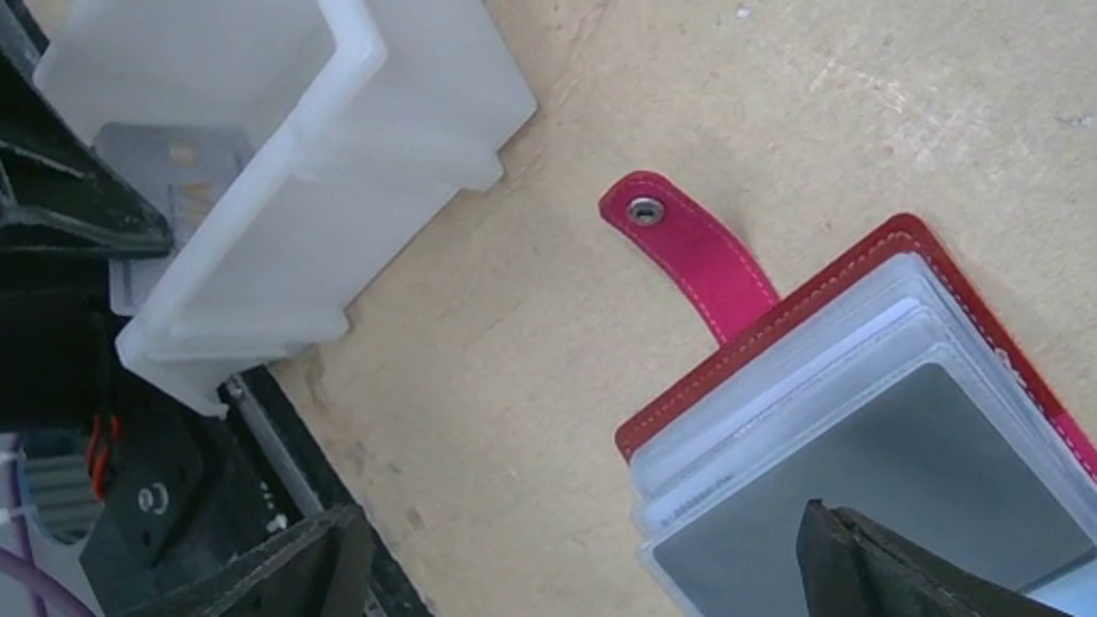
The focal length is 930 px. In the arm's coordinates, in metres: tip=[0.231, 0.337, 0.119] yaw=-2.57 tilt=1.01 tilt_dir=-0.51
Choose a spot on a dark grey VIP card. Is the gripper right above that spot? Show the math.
Dark grey VIP card: at (910, 460)
Spot straight below the gripper: (836, 499)
Offset right in the image: about 0.026 m
Offset up in the image: about 0.011 m
Image right, in the arm's axes = (cos(yaw), sin(yaw)) = (cos(-2.57), sin(-2.57)) = (-0.841, -0.541)
Image up, in the arm's axes = (-sin(yaw), cos(yaw)) = (0.541, -0.841)
Move = offset right * image right + offset up * image up = 0.026 * (-0.841, -0.541) + 0.011 * (0.541, -0.841) = (-0.016, -0.023) m
Goal = tip + move = (0.231, 0.337) + (-0.016, -0.023) = (0.215, 0.314) m
Length of the move = sqrt((-0.016)^2 + (-0.023)^2) = 0.028 m
Lined up (within 0.02 m)? 0.028 >= 0.02, so no
